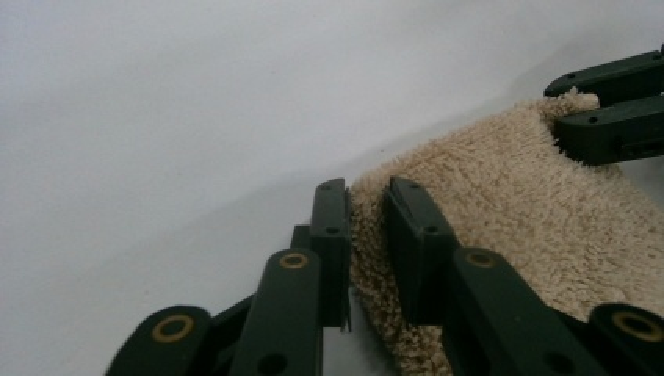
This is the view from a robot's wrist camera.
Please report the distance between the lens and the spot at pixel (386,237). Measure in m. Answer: 0.095
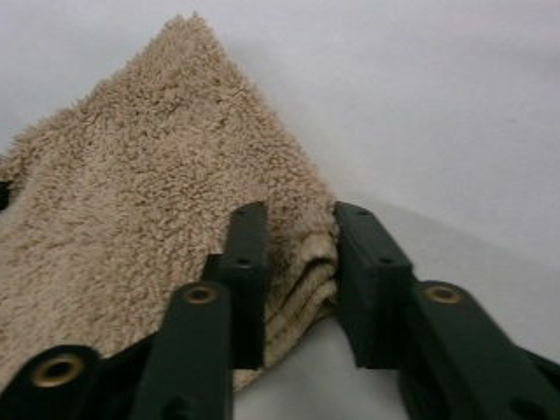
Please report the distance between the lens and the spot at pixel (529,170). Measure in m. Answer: 0.111
